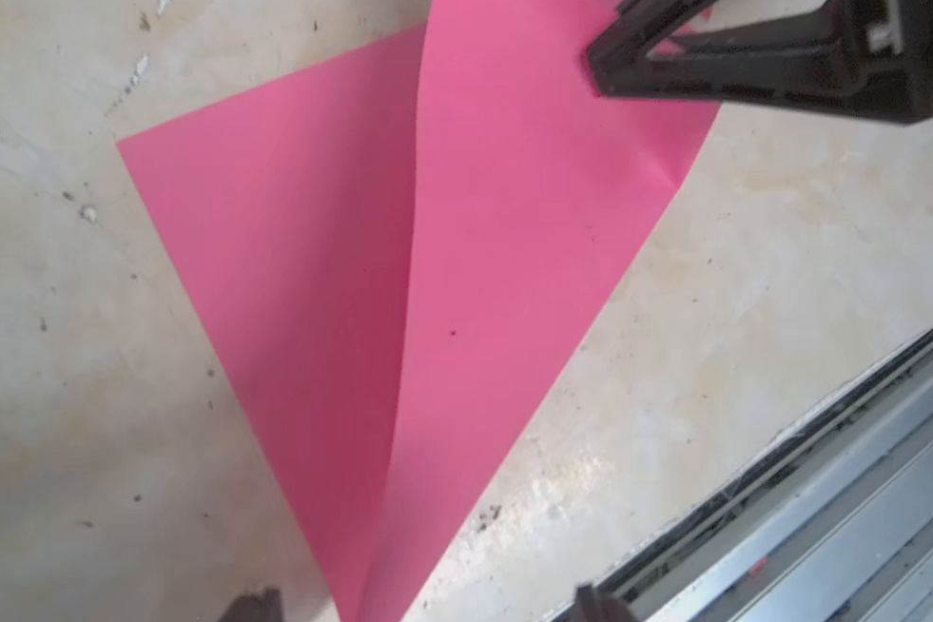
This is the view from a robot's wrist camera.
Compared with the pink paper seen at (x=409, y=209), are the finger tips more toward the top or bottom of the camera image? The finger tips are closer to the bottom edge than the pink paper seen at (x=409, y=209).
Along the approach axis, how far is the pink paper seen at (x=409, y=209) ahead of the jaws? 0.120 m more.
